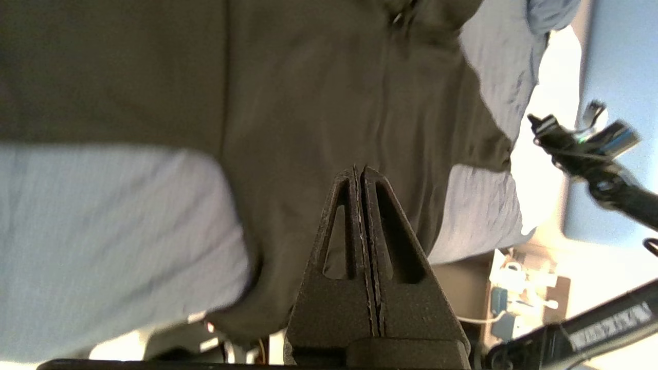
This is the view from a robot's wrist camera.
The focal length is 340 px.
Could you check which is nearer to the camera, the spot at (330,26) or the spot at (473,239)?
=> That would be the spot at (330,26).
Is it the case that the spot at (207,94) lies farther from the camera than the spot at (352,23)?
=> No.
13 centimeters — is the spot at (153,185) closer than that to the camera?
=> No.
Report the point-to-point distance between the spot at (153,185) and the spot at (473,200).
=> About 79.4 centimeters apart.
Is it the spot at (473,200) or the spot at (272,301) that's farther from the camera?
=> The spot at (473,200).
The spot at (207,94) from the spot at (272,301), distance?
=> Approximately 24.3 centimeters.
